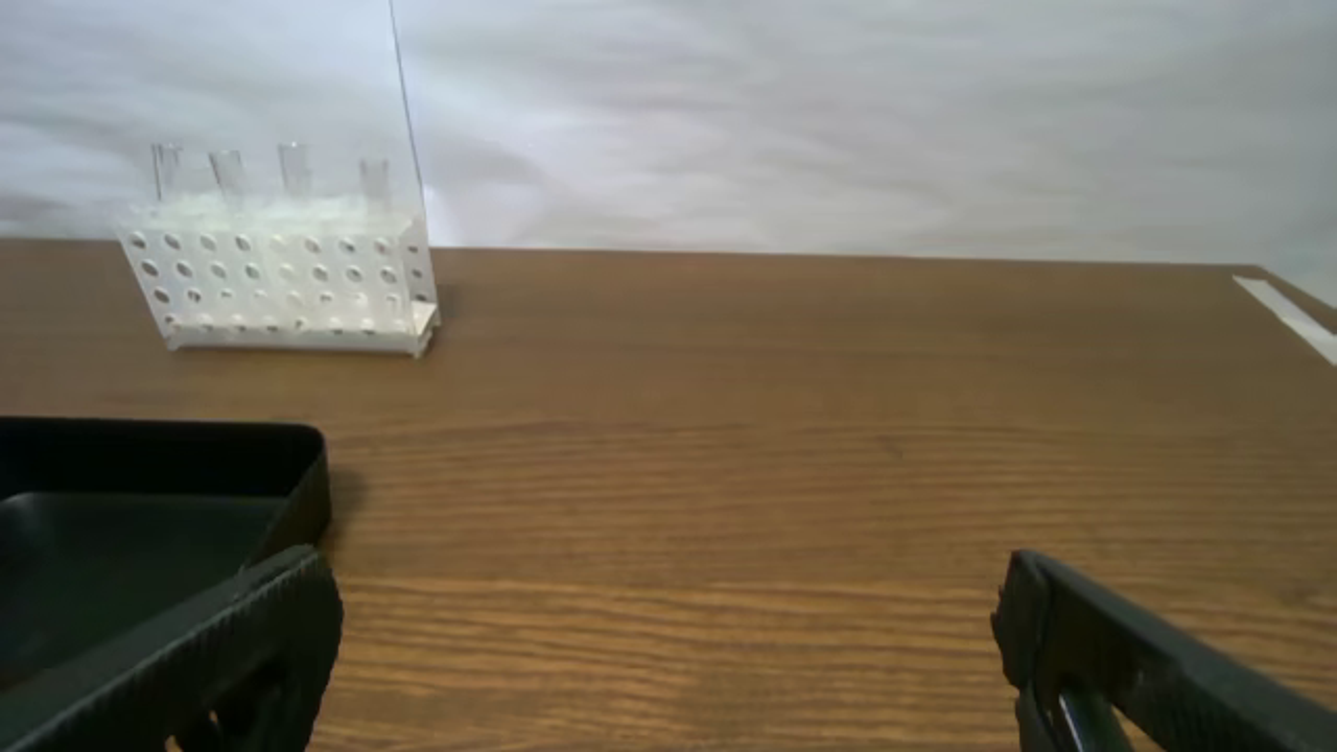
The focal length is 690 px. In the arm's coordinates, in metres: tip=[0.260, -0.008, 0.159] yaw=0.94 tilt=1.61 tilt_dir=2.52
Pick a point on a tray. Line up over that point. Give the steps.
Tray: pixel (151, 504)
Spot straight below the gripper: below the picture
Offset right in the picture ~ -0.266 m
Offset up in the picture ~ 0.167 m
Picture right, in the arm's axes = (cos(yaw), sin(yaw)) = (cos(0.94), sin(0.94)) = (0.590, 0.808)
Picture up, in the arm's axes = (-sin(yaw), cos(yaw)) = (-0.808, 0.590)
Move = offset right * picture right + offset up * picture up = -0.266 * (0.590, 0.808) + 0.167 * (-0.808, 0.590) = (-0.292, -0.116) m
Target = tip + move = (0.260, -0.008) + (-0.292, -0.116) = (-0.032, -0.124) m
Length of the move = sqrt((-0.292)**2 + (-0.116)**2) = 0.314 m
Already lined up (within 0.02 m)? 0.314 >= 0.02, so no
